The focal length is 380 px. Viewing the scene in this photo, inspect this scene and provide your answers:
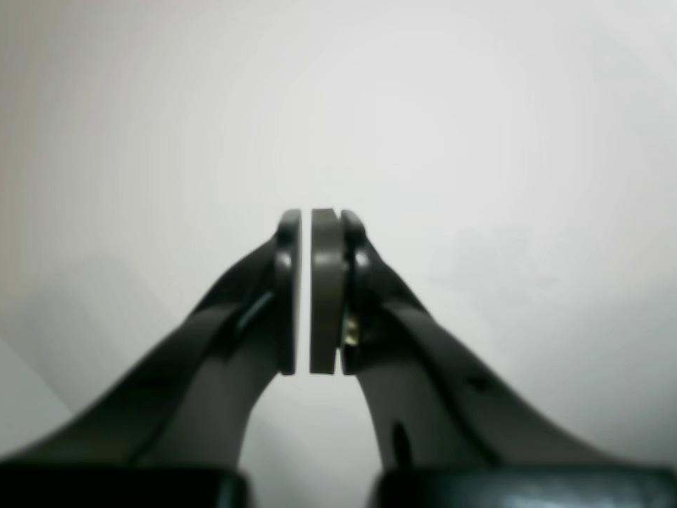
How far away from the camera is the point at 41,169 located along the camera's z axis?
551mm

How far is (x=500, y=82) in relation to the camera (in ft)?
1.754

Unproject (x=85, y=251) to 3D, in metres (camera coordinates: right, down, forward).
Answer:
(-0.391, -0.004, 0.569)

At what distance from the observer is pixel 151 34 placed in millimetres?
524

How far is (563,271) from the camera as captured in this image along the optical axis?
56.7cm

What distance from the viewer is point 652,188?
539mm

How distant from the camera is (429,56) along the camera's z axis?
0.537 metres

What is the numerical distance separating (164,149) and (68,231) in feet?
0.655

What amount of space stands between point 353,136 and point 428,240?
18.7 cm

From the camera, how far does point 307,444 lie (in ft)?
1.860

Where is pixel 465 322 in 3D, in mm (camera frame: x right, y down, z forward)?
(188, 102, 584)

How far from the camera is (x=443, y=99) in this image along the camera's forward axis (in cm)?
54.5

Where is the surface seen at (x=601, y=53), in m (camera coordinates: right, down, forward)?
(0.341, -0.259, 0.515)

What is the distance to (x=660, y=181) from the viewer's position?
53.6 centimetres

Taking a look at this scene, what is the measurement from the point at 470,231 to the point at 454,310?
0.120 metres

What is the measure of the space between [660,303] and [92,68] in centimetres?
87.5

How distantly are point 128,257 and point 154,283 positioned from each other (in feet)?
0.181

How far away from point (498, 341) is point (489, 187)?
0.228 metres
